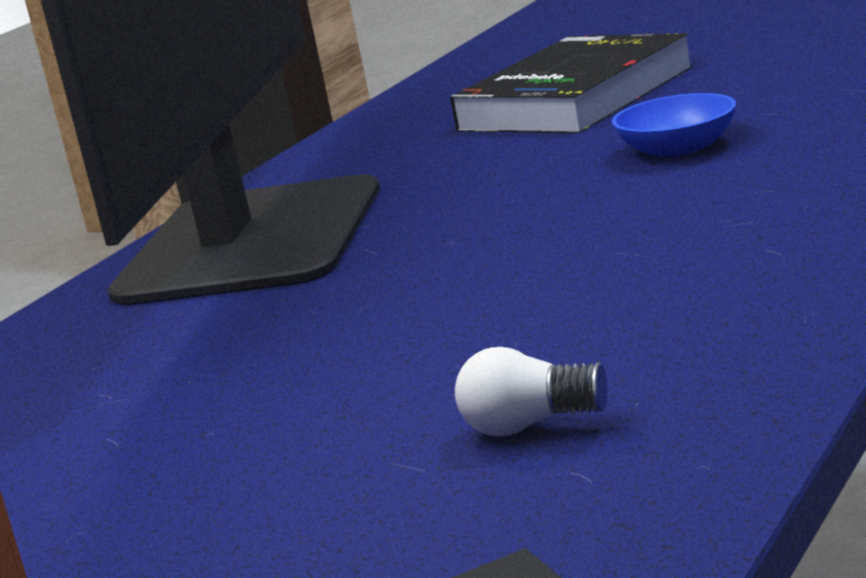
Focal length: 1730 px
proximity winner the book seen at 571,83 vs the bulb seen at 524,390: the bulb
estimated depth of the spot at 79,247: 391 cm
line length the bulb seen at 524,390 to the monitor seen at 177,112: 40 cm
